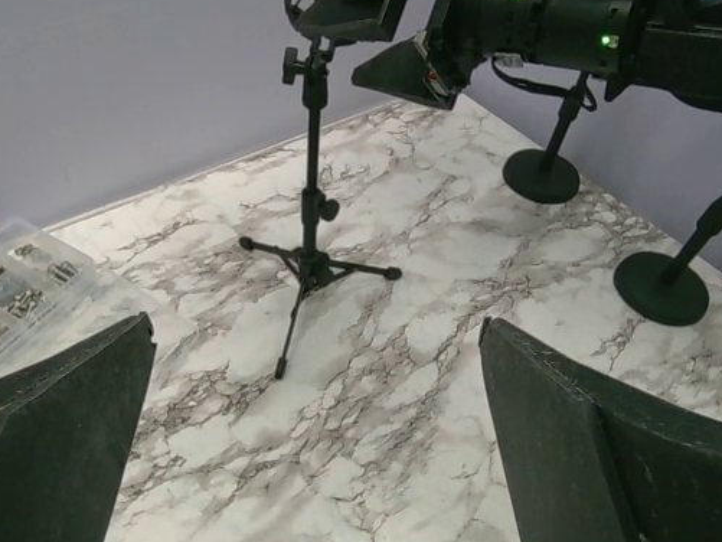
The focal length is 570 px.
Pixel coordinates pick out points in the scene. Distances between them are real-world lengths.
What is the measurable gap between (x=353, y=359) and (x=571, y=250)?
33.9 cm

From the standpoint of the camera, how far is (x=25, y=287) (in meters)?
0.598

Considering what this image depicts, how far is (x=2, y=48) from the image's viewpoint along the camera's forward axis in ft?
1.741

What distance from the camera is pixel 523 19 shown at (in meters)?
0.342

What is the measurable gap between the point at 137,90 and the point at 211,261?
0.219 meters

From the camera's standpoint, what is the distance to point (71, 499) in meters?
0.104

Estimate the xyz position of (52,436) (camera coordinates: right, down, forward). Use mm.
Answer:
(-55, 29, 97)

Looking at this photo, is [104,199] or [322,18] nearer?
[322,18]

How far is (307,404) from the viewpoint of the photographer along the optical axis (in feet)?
1.845

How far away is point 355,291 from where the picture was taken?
0.663m

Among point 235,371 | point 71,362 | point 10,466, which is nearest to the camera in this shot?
point 10,466

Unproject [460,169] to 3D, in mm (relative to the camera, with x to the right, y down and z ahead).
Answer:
(146, -150, 835)

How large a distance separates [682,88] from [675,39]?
0.086 feet

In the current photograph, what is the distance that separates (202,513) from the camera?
0.484m

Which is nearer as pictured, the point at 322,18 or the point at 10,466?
the point at 10,466

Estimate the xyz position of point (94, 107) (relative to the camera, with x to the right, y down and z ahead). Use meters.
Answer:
(-0.305, -0.187, 0.627)

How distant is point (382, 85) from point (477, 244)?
0.331 meters

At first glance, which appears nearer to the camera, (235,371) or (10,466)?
(10,466)

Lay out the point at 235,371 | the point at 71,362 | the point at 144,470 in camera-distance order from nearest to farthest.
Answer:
the point at 71,362, the point at 144,470, the point at 235,371

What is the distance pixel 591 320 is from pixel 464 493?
272mm

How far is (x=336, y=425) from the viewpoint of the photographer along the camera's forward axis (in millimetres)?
550

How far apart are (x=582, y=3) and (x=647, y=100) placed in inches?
20.63

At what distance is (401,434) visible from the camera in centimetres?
55.2
